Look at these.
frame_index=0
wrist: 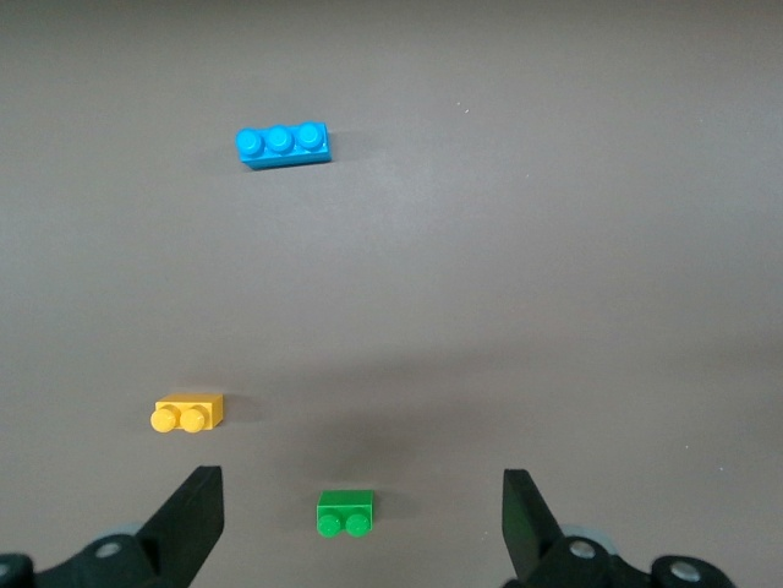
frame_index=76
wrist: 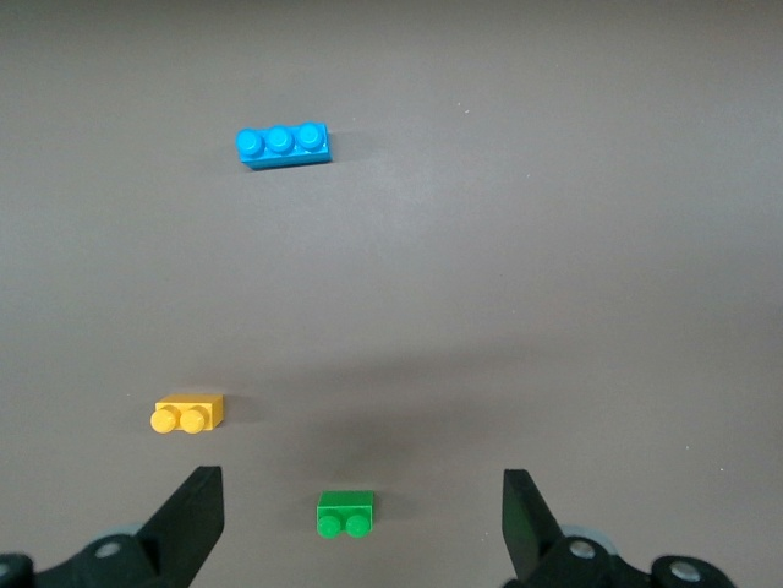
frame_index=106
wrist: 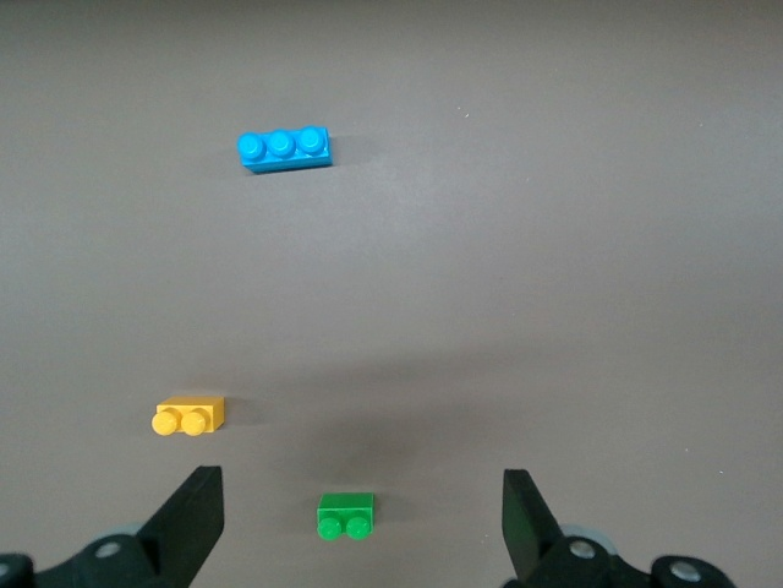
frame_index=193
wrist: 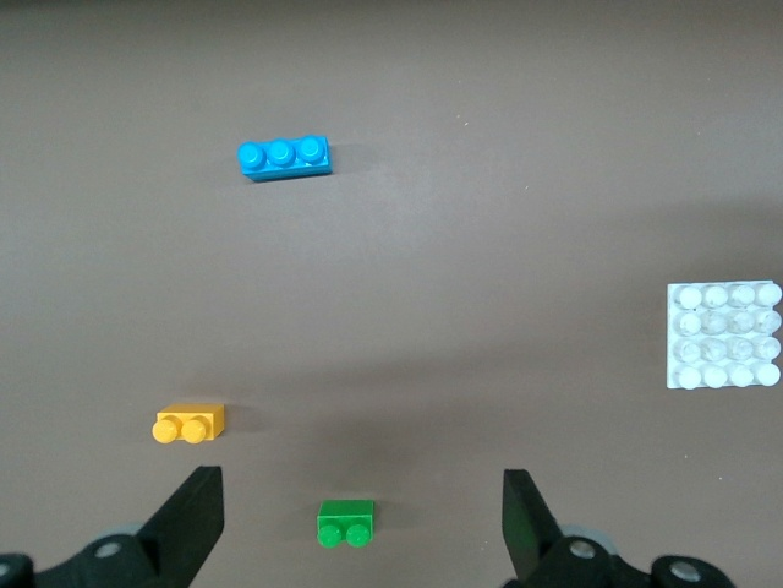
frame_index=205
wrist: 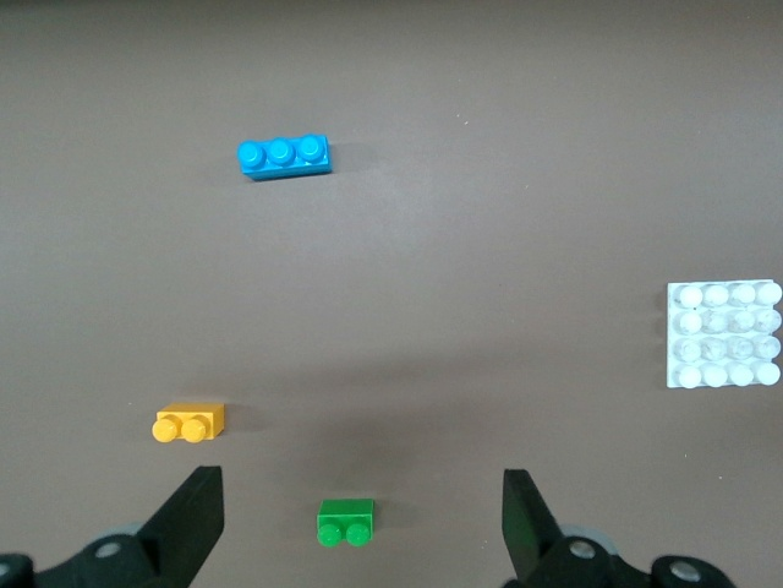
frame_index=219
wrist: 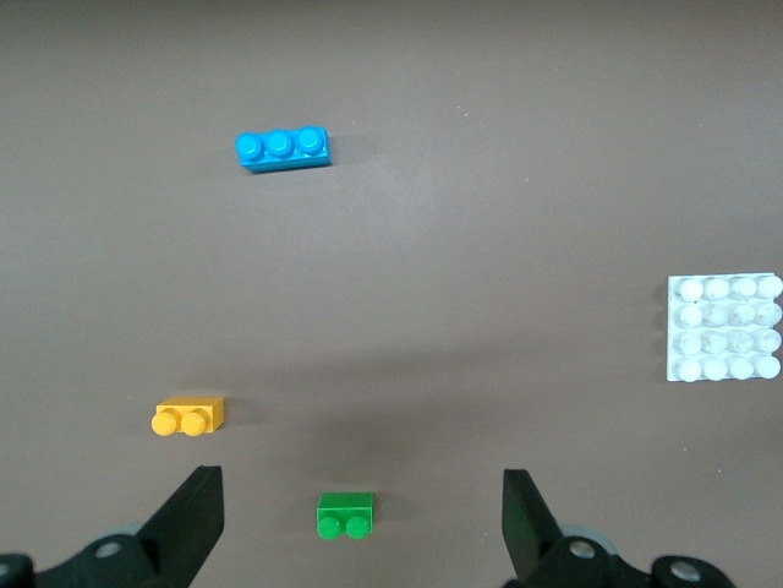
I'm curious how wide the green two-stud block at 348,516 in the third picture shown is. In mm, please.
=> I'd estimate 63 millimetres.
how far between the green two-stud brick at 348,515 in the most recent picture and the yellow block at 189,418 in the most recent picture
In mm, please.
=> Around 205 millimetres, point to point.
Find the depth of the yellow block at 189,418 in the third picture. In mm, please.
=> Looks like 510 millimetres.
